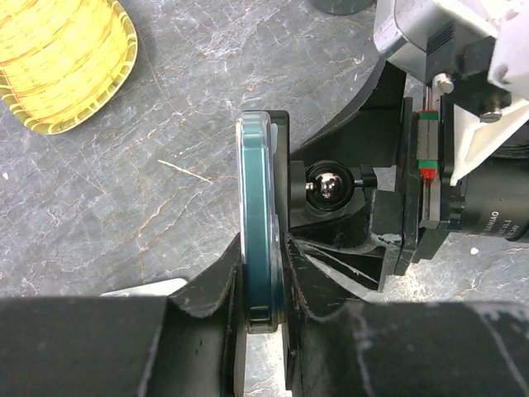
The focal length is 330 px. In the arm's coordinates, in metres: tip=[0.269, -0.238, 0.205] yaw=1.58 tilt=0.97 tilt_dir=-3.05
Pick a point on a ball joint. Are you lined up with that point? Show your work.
Ball joint: at (329, 184)
Where the gripper would land, going straight down: (291, 233)
Gap right in the image ≈ 0.030 m
Gap up in the image ≈ 0.028 m
Image right, in the arm's axes = (cos(yaw), sin(yaw)) = (cos(1.58), sin(1.58)) = (-0.009, 1.000)
Image up, in the arm's axes = (-sin(yaw), cos(yaw)) = (-1.000, -0.009)
Move = gap right × image right + gap up × image up = 0.030 × (-0.009, 1.000) + 0.028 × (-1.000, -0.009) = (-0.028, 0.030) m
Goal = tip + move = (0.269, -0.238) + (-0.028, 0.030) = (0.241, -0.208) m
Distance to move = √((-0.028)² + 0.030²) = 0.041 m
Lined up (within 0.02 m)? 0.041 ≥ 0.02, so no
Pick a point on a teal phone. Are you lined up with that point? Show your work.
Teal phone: at (259, 223)
Where the gripper would land, going straight down: (291, 233)
Gap right in the image ≈ 0.005 m, ignoring height (the point only appears left of the landing spot because of the viewpoint)
Gap up in the image ≈ 0.007 m
Image right, in the arm's axes = (cos(yaw), sin(yaw)) = (cos(1.58), sin(1.58)) = (-0.009, 1.000)
Image up, in the arm's axes = (-sin(yaw), cos(yaw)) = (-1.000, -0.009)
Move = gap right × image right + gap up × image up = 0.005 × (-0.009, 1.000) + 0.007 × (-1.000, -0.009) = (-0.007, 0.005) m
Goal = tip + move = (0.269, -0.238) + (-0.007, 0.005) = (0.262, -0.233) m
Distance to move = √((-0.007)² + 0.005²) = 0.009 m
Lined up (within 0.02 m)? 0.009 < 0.02, so yes
